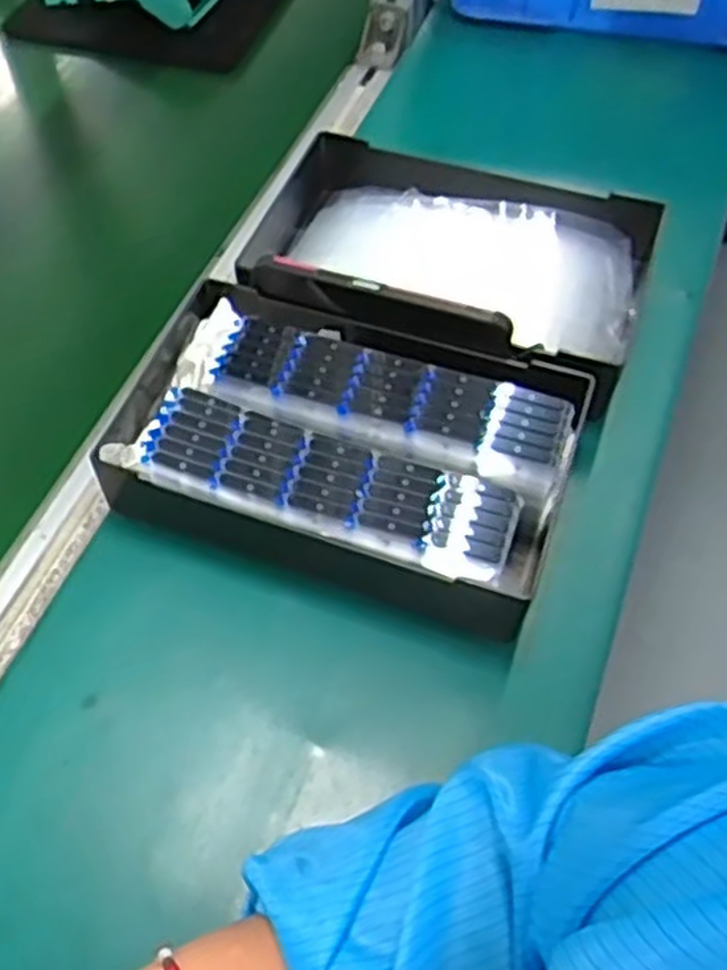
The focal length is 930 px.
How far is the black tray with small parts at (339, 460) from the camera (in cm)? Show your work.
Edges: (131, 389), (553, 517)
Real size ≈ 26.5 cm
Size in the image = √((553 - 131)² + (517 - 389)²) = 441 px
Distance = focal length · real size / size in the image = 930 · 26.5 / 441 = 55.9 cm
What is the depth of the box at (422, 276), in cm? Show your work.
Edges: (270, 203), (630, 341)
Real size ≈ 26.4 cm
Size in the image = √((630 - 270)² + (341 - 203)²) = 386 px
Distance = focal length · real size / size in the image = 930 · 26.4 / 386 = 63.6 cm
